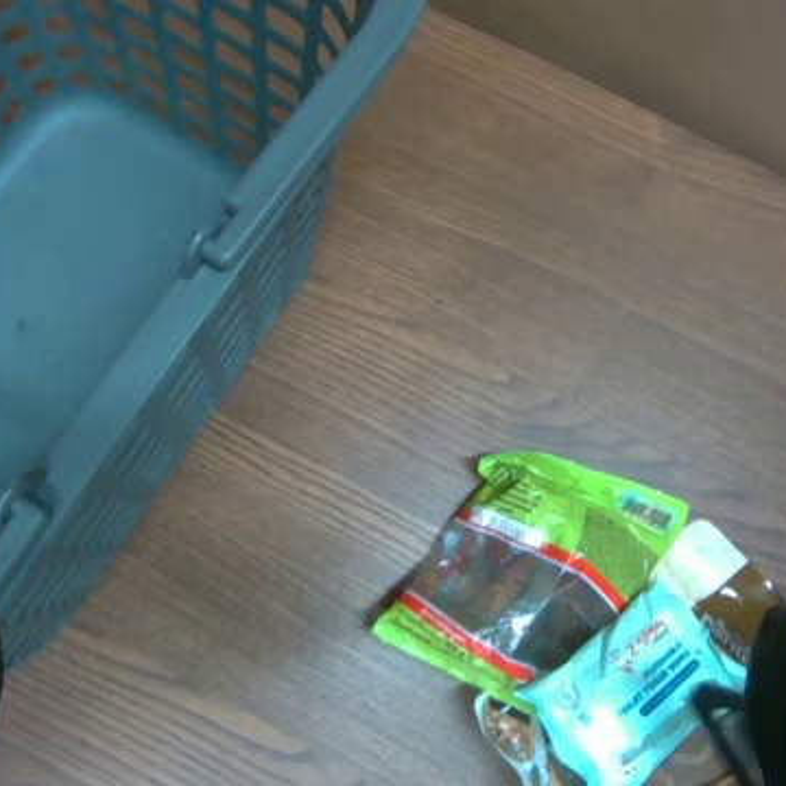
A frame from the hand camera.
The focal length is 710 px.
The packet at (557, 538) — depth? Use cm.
43.7 centimetres.
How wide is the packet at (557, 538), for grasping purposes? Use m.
0.114 metres.
